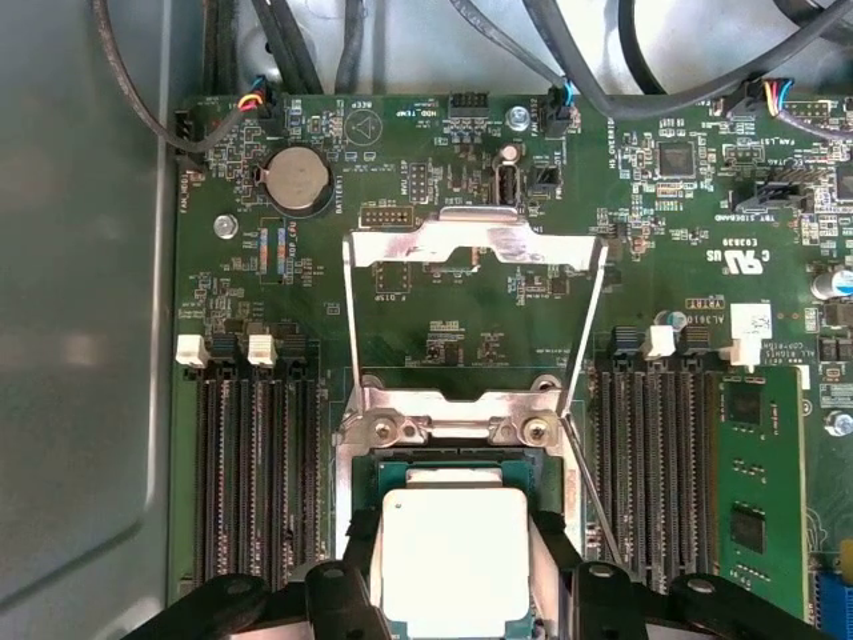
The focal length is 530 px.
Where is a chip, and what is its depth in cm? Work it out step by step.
Location: (676, 159)
Opposite edges: (659, 159), (693, 159)
Size in the image = 693 − 659 = 34 px
Real size ≈ 1.1 cm
Distance from the camera = focal length × real size / size in the image = 530 × 1.1 / 34 = 17.1 cm
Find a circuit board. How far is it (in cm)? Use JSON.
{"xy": [721, 254], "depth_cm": 17.0}
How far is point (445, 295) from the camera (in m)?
0.169
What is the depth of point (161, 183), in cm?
16.5
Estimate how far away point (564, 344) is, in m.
0.167
